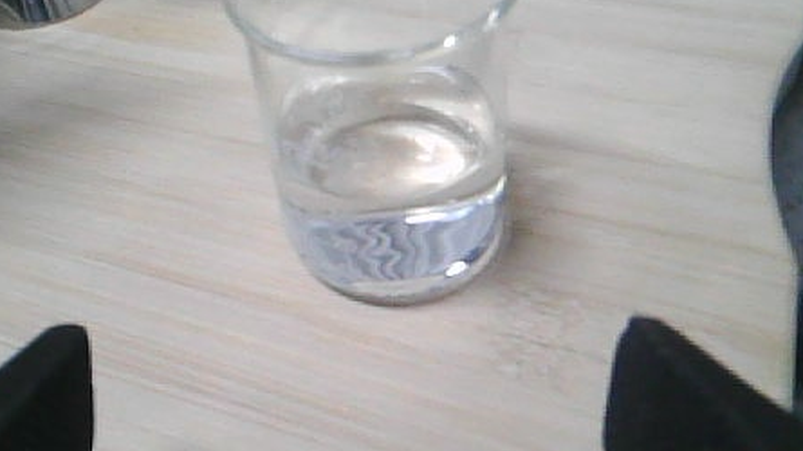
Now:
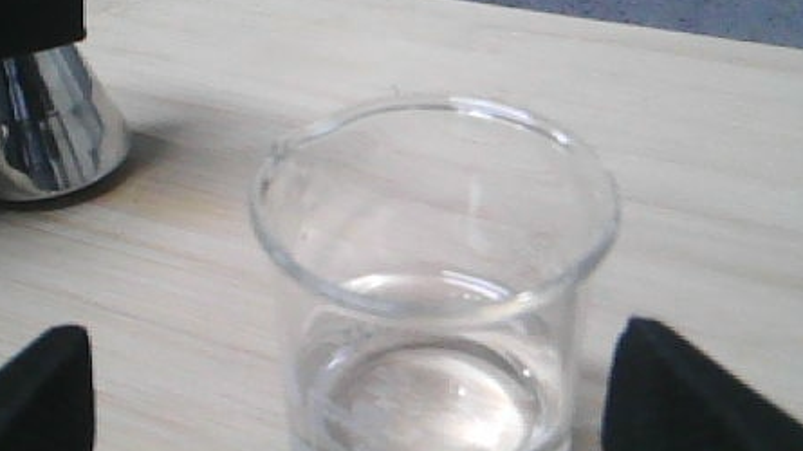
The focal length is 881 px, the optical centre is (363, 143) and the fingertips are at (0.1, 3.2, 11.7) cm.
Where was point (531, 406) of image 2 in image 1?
[473, 153]
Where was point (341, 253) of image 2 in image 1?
[306, 38]
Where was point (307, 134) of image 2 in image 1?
out of view
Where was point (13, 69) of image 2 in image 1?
out of view
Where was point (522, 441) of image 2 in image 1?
[464, 175]
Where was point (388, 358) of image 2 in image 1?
[359, 131]
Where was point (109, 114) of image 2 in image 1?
out of view
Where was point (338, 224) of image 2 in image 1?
[305, 15]
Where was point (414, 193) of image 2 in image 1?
out of view
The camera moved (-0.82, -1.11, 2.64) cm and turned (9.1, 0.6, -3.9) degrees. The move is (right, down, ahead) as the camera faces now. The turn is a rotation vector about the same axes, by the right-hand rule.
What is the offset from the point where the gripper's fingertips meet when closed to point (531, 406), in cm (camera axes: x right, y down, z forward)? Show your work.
Match in image 1: (473, 153)
Lens distortion: small
Without the rotation = (473, 153) rotated by (-9.1, -0.6, 3.9) degrees = (459, 301)
Parallax in y = 301 - 406 = -105 px
Pixels from centre = 301 - 143 = 158 px
Depth = (focal length × move down - pixels from centre × move ahead) / parallax = (881 × (-1.11) - 158 × 2.64) / (-105) = (-977.91 - 417.12) / (-105) = -1395.03 / (-105) = 13.3 cm
Right of the camera = (x - centre x) × depth / focal length = (531 - 363) × 13.3 / 881 = 2.5 cm
Down from the camera = (y - centre y) × depth / focal length = (406 - 143) × 13.3 / 881 = 4.0 cm
From the fingertips = (right, down, depth) - fingertips = (2.5, 4.0, 13.3) - (0.1, 3.2, 11.7) = (2.4, 0.8, 1.6) cm
Would closing now pinch that exact spot? maybe
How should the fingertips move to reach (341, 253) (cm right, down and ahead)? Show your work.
Match in image 1: (306, 38)
Lens distortion: small
Without the rotation = (306, 38) rotated by (-9.1, -0.6, 3.9) degrees = (300, 174)
Parallax in y = 174 - 253 = -79 px
Pixels from centre = 174 - 143 = 31 px
Depth = (focal length × move down - pixels from centre × move ahead) / parallax = (881 × (-1.11) - 31 × 2.64) / (-79) = (-977.91 - 81.84) / (-79) = -1059.75 / (-79) = 13.4 cm
Right of the camera = (x - centre x) × depth / focal length = (341 - 363) × 13.4 / 881 = -0.3 cm
Down from the camera = (y - centre y) × depth / focal length = (253 - 143) × 13.4 / 881 = 1.7 cm
From the fingertips = (right, down, depth) - fingertips = (-0.3, 1.7, 13.4) - (0.1, 3.2, 11.7) = (-0.4, -1.5, 1.7) cm
Would closing now pinch that exact spot? no
